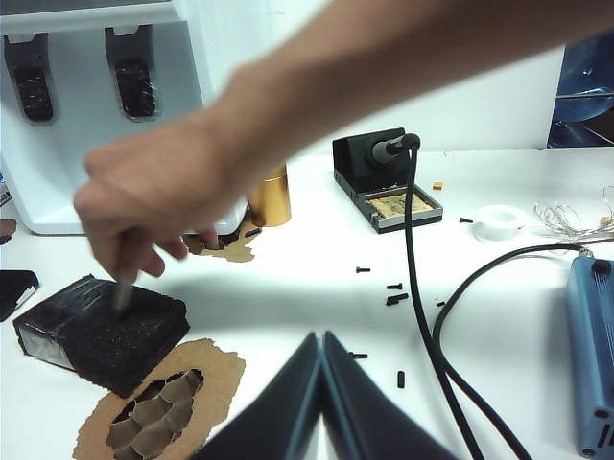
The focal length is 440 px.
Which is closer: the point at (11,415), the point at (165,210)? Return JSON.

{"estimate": "point at (165,210)"}

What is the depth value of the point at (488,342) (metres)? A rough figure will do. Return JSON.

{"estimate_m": 0.31}

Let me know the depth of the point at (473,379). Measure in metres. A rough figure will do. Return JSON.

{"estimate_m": 0.29}

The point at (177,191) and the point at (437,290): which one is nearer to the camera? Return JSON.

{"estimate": "point at (177,191)"}

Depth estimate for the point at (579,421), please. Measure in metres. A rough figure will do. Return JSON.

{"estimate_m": 0.24}

